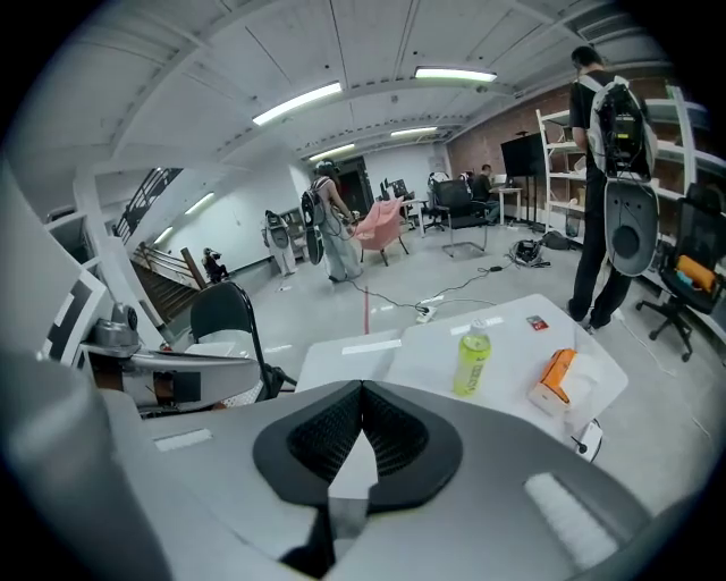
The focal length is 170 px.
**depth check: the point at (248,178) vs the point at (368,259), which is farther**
The point at (248,178)

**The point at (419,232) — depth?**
~11.7 ft

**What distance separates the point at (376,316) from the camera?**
~4.7 ft

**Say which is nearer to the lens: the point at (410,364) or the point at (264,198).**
The point at (410,364)

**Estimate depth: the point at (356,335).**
~4.3 ft

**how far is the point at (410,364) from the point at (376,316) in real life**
~3.2 ft

